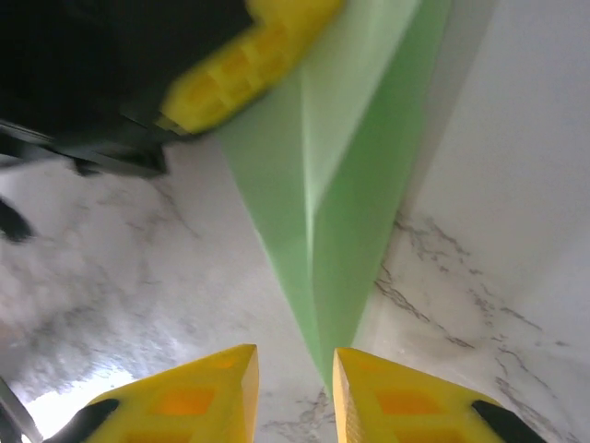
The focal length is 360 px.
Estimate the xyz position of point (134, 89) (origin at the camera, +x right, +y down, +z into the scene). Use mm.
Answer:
(-35, -30, 79)

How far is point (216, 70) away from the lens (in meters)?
0.089

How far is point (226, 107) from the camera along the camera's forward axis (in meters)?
0.117

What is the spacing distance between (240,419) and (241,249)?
83mm

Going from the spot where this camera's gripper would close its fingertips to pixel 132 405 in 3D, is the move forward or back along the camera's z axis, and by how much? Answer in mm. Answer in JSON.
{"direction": "back", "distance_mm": 31}

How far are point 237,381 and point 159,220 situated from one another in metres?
0.120

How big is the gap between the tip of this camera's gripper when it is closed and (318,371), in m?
0.046

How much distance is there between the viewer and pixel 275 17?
0.086 meters

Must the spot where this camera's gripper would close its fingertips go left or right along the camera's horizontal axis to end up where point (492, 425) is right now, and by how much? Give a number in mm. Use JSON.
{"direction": "right", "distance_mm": 31}

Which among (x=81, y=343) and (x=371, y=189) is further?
(x=81, y=343)

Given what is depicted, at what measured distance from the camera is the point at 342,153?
119 mm

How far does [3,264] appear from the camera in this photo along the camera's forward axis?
0.280 meters

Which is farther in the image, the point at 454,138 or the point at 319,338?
the point at 319,338

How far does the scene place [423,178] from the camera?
0.106 meters

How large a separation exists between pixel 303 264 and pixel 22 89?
9.4 cm

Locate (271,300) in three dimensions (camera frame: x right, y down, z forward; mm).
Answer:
(-9, 30, 142)

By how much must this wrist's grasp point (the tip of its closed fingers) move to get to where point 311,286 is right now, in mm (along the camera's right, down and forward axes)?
(5, -14, 38)

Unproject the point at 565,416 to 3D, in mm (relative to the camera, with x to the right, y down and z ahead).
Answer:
(70, 50, 94)

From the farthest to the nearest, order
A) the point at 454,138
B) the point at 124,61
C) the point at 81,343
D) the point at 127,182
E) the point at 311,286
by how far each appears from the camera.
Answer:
1. the point at 81,343
2. the point at 127,182
3. the point at 311,286
4. the point at 454,138
5. the point at 124,61

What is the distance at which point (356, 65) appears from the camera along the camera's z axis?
112 millimetres

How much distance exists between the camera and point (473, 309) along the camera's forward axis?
10.3 centimetres

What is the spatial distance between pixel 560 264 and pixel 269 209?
9.1 cm

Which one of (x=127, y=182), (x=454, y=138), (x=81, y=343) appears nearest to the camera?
(x=454, y=138)

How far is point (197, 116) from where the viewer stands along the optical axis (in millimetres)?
109

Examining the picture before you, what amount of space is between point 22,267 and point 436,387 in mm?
297

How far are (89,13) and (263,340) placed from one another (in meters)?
0.120
